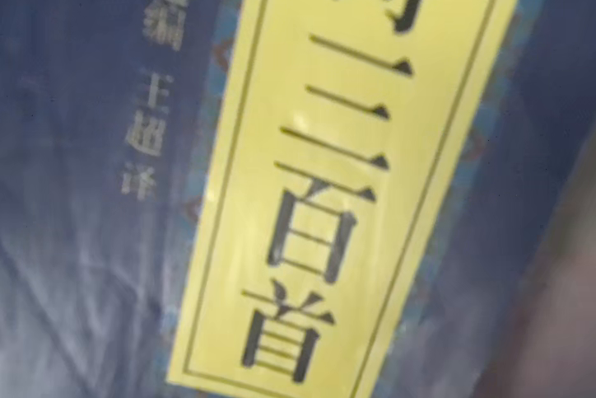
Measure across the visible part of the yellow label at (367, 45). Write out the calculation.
True span ≈ 2.8 cm
Edge pixels: (243, 2), (484, 86)
Apparent span = √((484 − 243)² + (86 − 2)²) = 255 px
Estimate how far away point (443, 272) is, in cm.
7.3
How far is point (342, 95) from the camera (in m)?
0.063
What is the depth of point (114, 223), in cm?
7.0
